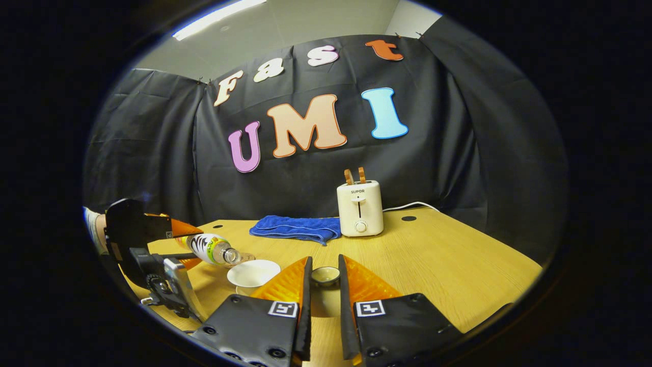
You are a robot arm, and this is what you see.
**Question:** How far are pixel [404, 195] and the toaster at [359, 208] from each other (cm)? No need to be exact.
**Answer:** About 32 cm, straight-line.

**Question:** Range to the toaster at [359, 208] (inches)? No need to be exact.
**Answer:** Approximately 17 in.

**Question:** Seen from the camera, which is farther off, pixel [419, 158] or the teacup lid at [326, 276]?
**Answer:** Probably pixel [419, 158].

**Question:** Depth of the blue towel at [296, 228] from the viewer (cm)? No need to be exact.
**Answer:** Close to 51 cm.

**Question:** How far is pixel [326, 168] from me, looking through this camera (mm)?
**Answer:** Looks like 769 mm.

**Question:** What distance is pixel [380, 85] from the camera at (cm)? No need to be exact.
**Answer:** Depth: 64 cm.

